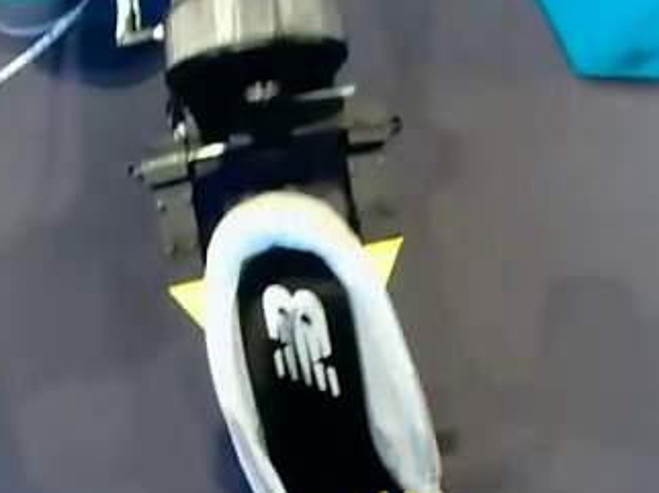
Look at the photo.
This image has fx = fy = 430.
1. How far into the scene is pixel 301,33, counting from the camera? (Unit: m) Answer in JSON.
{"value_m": 0.125}
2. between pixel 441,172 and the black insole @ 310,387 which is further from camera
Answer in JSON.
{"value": "pixel 441,172"}
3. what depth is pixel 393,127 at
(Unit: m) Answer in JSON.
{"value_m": 0.205}
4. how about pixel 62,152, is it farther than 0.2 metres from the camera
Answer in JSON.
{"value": true}
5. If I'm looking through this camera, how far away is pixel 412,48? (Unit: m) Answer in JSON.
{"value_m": 0.290}
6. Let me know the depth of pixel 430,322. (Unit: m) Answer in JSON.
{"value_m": 0.255}
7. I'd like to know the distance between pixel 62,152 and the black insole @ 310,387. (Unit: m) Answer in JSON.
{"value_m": 0.257}
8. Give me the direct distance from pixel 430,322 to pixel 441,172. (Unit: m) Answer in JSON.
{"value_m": 0.097}
